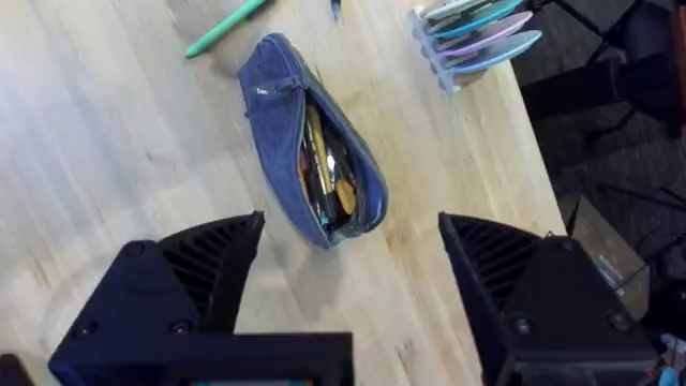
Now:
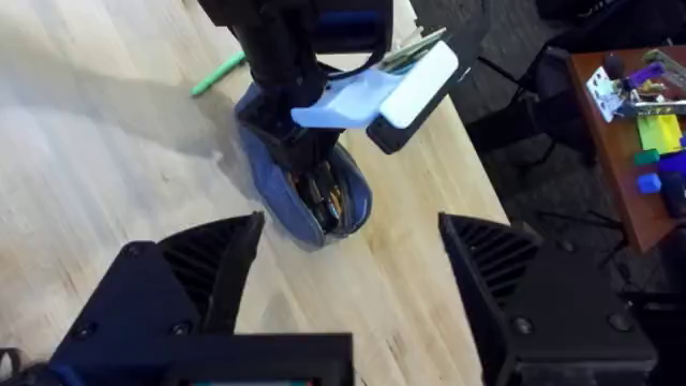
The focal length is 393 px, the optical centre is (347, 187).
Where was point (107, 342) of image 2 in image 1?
on the gripper
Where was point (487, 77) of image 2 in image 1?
[565, 23]
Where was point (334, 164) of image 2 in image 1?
[350, 151]
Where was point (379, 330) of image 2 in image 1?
[389, 336]
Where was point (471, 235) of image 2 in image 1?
on the gripper
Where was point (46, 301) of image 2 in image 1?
[15, 291]
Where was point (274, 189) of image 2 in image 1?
[276, 177]
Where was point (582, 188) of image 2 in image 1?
[658, 161]
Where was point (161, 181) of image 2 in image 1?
[146, 161]
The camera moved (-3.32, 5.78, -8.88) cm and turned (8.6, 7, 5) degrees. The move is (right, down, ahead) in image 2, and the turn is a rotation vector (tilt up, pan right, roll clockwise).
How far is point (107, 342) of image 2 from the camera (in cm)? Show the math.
In image 1: it moves with the camera, so can't triangulate
Estimated depth ≈ 10.3 cm
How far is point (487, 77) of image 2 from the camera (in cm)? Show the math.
In image 1: (565, 23)
Lens distortion: small
With the camera's turn undone = (565, 23) rotated by (-8.6, -7, -5) degrees = (486, 81)
Disparity in y = 81 − 77 = 4 px, too small to triangulate
Estimated depth ≈ 226.6 cm
